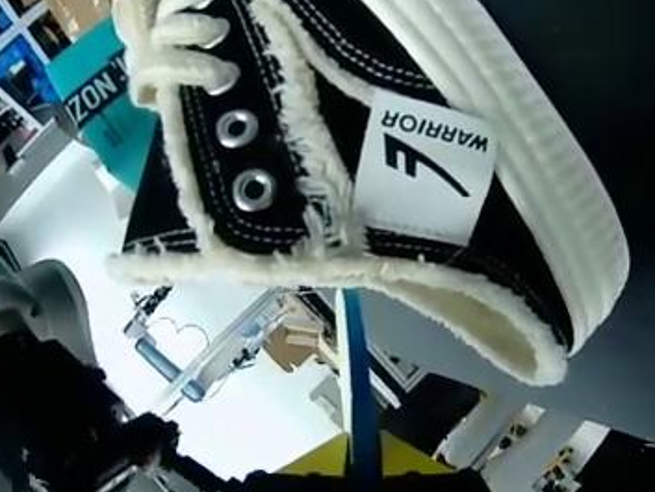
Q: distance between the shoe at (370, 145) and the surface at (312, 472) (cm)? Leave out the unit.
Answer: 7.8
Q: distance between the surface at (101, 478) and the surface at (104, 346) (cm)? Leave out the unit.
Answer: 308.2
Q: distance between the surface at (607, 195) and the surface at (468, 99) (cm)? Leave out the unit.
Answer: 5.8
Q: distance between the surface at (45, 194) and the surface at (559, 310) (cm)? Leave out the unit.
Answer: 362.2
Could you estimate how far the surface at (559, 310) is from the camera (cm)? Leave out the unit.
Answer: 10.4
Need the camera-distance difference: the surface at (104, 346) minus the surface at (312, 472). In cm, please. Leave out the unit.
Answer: 258.3
